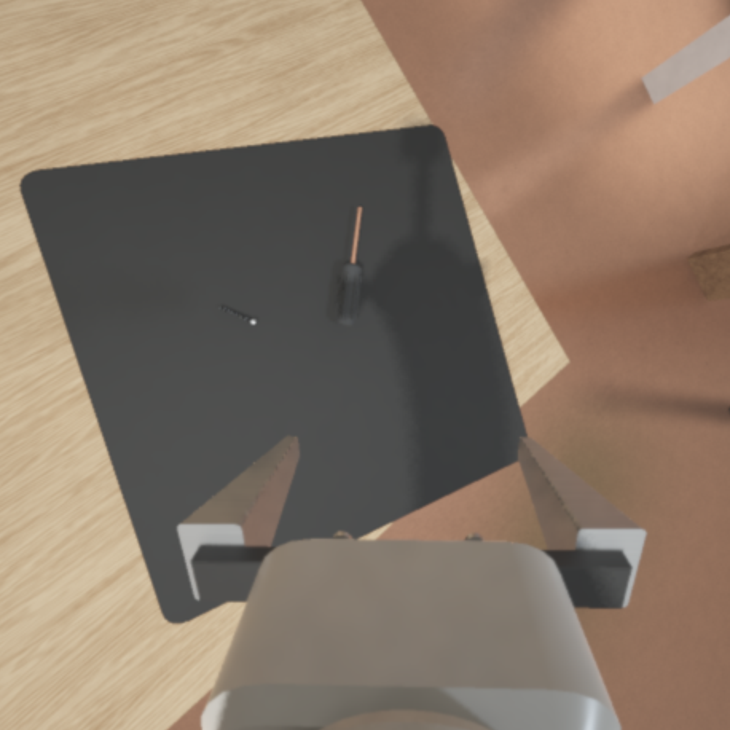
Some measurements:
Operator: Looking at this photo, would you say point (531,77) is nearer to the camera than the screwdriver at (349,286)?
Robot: No.
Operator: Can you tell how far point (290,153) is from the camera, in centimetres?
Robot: 38.0 cm.
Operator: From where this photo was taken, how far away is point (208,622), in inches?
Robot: 14.9 in.
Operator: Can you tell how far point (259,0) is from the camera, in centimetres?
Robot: 36.9 cm.
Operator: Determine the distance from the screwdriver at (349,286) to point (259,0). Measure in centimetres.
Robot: 29.0 cm.
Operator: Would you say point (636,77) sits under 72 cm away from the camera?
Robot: No.
